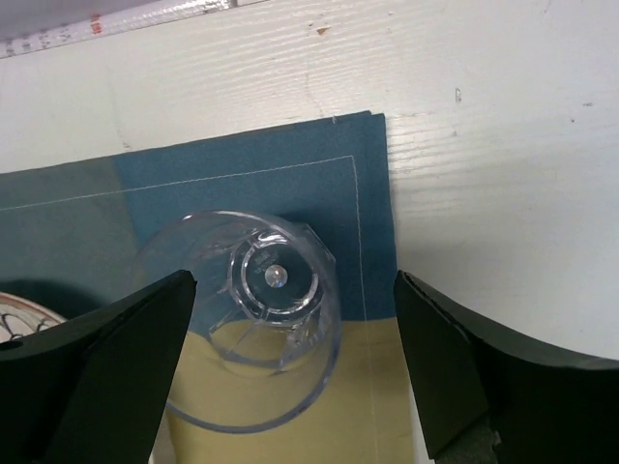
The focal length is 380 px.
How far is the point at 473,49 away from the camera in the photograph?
7.66 inches

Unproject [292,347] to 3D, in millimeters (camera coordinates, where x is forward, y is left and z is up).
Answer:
(226, 10, -66)

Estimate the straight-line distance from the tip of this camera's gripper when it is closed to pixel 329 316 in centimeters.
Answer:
7.8

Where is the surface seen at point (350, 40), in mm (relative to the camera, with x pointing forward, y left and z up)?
(203, -22, 107)

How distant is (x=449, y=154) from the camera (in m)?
0.202

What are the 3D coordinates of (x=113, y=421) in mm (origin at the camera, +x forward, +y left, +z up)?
(90, 47, -44)

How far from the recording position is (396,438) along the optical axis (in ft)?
0.730

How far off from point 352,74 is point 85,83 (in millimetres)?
164

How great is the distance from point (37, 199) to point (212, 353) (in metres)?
0.151

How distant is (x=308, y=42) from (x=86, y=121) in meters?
0.145

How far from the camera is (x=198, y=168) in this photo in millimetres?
223

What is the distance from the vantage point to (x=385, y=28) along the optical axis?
20.0cm

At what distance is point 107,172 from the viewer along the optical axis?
23.2 centimetres

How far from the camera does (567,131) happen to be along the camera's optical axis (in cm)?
19.2

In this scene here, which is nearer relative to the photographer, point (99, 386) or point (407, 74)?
point (99, 386)

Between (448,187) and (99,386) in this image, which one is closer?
(99,386)

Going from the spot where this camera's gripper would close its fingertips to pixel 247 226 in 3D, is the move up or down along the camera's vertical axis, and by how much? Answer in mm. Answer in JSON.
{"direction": "up", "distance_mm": 23}

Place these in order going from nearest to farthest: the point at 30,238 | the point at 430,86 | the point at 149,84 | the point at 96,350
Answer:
the point at 96,350 → the point at 430,86 → the point at 149,84 → the point at 30,238

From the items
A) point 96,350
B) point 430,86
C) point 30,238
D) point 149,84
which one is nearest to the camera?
point 96,350

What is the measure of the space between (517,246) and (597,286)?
0.149 ft

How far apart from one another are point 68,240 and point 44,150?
0.059 metres

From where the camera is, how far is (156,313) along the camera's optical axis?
11.4 centimetres

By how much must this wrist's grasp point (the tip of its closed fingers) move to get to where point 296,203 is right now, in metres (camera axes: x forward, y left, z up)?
(0.066, 0.001, 0.036)

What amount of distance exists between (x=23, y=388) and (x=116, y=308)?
4.1cm

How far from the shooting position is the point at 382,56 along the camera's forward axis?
0.202 metres

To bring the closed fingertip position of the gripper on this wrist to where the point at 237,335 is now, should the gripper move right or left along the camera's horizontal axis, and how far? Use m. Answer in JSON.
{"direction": "left", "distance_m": 0.038}

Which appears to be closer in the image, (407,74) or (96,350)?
(96,350)
